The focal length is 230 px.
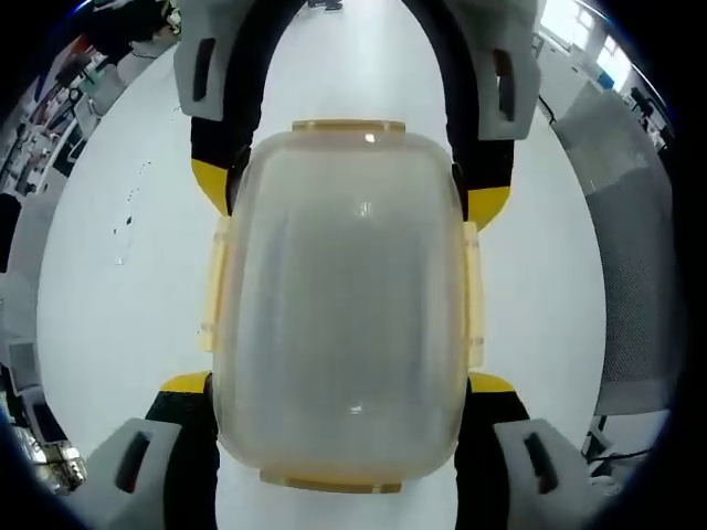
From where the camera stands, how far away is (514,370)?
135 millimetres

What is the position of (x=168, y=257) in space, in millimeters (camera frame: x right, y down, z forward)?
(-164, -8, 170)

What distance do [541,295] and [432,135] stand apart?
180 mm

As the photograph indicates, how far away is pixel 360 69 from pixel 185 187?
263 millimetres

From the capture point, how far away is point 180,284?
0.535ft

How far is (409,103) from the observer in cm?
20.7

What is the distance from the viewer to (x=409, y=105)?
206 mm

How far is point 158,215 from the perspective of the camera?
0.183m

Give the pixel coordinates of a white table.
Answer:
[111, 276]

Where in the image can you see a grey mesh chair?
(624, 276)

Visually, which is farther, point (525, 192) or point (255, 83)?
point (525, 192)

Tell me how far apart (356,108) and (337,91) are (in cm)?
4.4

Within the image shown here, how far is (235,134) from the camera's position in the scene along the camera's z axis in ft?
0.256

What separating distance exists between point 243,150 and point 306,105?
17.1 centimetres

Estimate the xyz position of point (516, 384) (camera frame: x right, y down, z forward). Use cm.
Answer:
(13.4, 9.4, 13.2)

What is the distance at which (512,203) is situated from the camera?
0.172 meters

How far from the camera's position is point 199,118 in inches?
2.67

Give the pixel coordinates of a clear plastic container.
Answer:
[343, 309]

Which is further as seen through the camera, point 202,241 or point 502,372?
point 202,241

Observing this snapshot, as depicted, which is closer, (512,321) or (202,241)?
(512,321)
